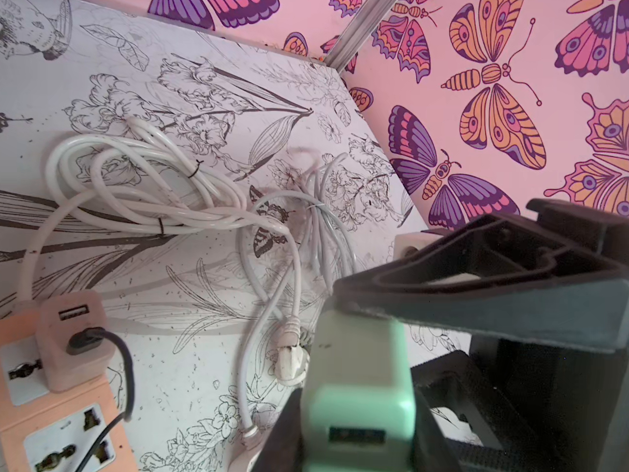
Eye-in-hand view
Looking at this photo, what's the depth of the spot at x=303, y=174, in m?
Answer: 0.477 meters.
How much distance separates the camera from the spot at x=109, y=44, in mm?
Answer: 384 millimeters.
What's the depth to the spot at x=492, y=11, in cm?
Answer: 50.6 centimeters.
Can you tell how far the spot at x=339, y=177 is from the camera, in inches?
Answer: 20.7 inches.
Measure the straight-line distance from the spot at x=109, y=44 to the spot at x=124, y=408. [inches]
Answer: 13.8 inches.
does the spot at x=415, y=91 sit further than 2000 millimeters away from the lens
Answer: Nope.
